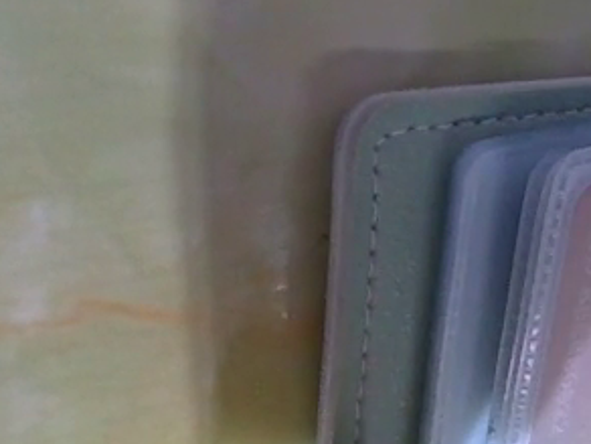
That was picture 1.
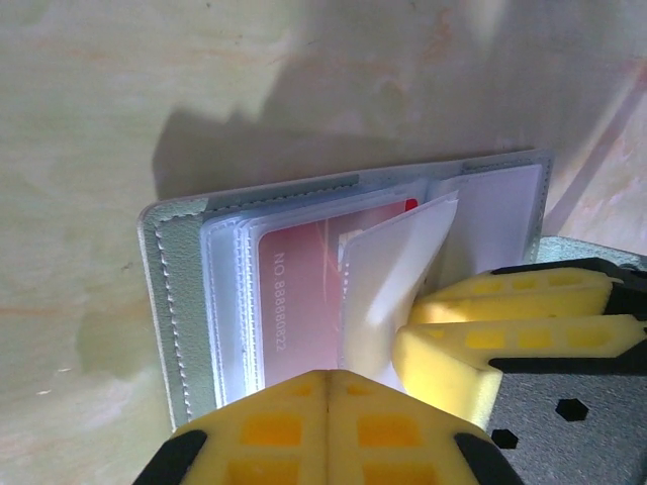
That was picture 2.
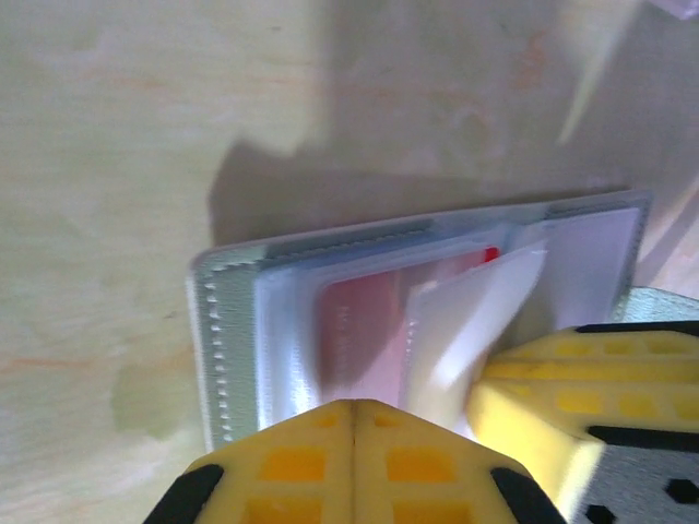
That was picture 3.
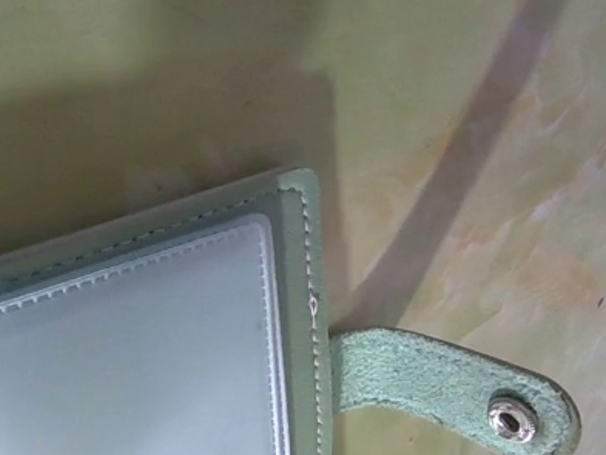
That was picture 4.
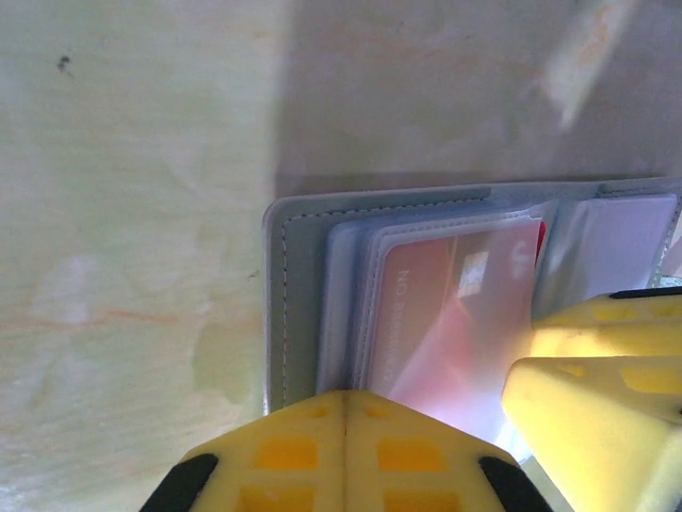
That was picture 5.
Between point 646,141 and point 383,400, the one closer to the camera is point 383,400.
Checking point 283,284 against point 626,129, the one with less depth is point 283,284.
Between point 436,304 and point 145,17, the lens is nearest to point 145,17.
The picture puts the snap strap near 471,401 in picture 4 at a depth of 128 mm.
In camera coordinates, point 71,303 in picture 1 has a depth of 73 mm.
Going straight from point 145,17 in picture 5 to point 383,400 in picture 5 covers 77 mm.
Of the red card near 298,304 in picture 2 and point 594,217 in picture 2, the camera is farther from point 594,217 in picture 2.
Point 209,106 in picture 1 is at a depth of 73 mm.
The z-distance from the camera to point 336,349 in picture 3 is 94 mm.
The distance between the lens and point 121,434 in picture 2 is 98 mm.
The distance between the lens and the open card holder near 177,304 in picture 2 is 87 mm.
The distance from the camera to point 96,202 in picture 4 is 92 mm.
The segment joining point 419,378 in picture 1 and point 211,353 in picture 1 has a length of 25 mm.
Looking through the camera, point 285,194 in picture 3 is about 86 mm away.
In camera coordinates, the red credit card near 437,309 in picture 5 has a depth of 94 mm.
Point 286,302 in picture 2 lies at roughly 100 mm from the camera.
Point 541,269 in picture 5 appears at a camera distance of 119 mm.
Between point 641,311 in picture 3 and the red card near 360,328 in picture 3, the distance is 140 mm.
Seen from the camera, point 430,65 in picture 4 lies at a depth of 136 mm.
